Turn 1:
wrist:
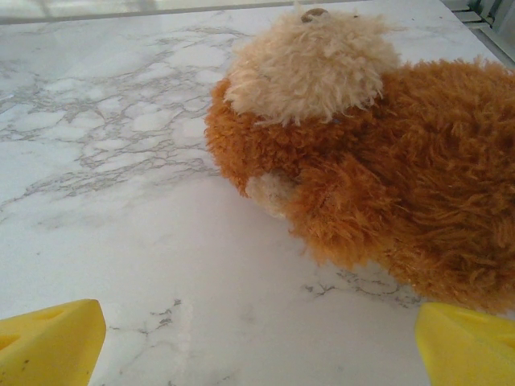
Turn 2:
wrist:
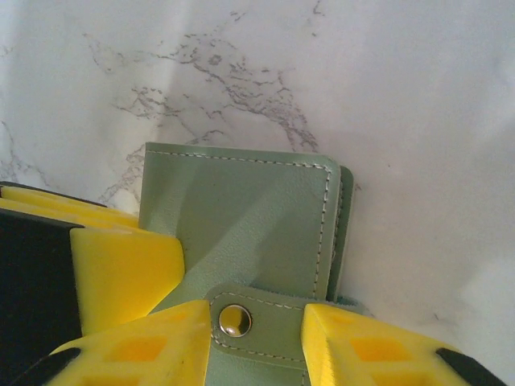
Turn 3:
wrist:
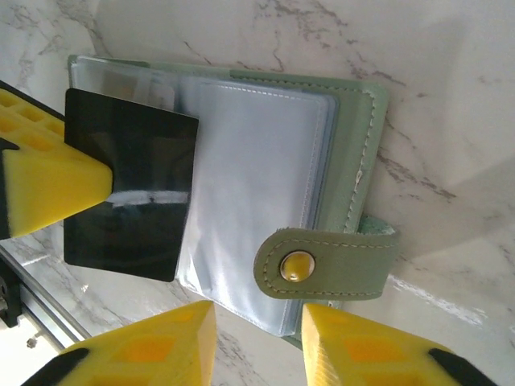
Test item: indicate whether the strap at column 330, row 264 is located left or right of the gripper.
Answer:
right
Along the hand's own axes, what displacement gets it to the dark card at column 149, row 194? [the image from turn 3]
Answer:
left: 48 millimeters / up: 15 millimeters / forward: 55 millimeters
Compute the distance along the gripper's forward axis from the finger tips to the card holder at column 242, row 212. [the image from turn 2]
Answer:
about 17 millimeters
